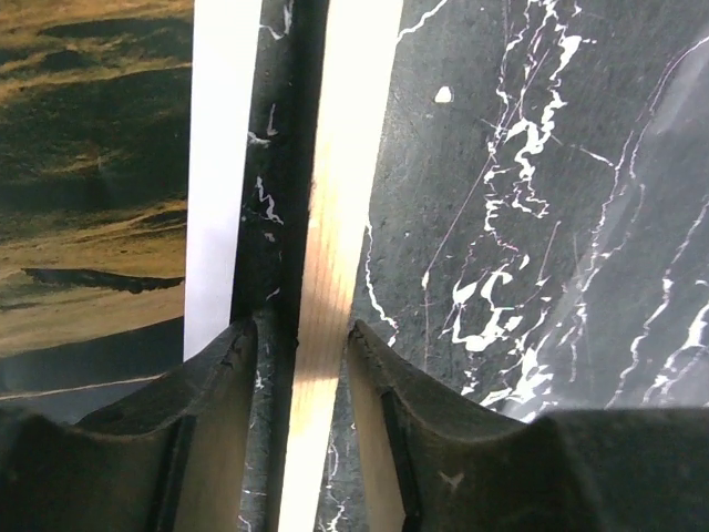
distance the surface at (366, 70) to the surface at (698, 147) (m)	0.140
range to the surface at (285, 239) (m)	0.134
nearest pick (the surface at (366, 70), the surface at (397, 471))	surface at (397, 471)
the surface at (424, 266)-the surface at (581, 267) closer to camera	surface at (424, 266)
distance from camera to the surface at (496, 306) (m)	0.186
the surface at (698, 147) z distance from camera (m)	0.176
estimated 3D distance, the surface at (581, 267) to the surface at (397, 471) (m)	0.146
